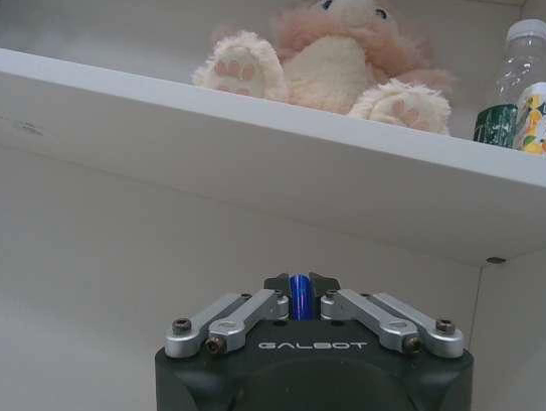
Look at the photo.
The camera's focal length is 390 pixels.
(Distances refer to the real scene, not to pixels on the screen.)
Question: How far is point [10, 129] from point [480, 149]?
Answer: about 0.462 m

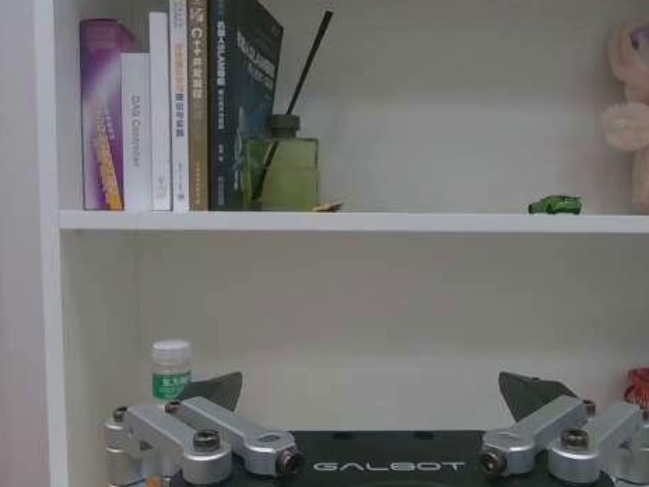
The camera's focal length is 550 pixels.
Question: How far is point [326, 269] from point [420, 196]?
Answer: about 0.171 m

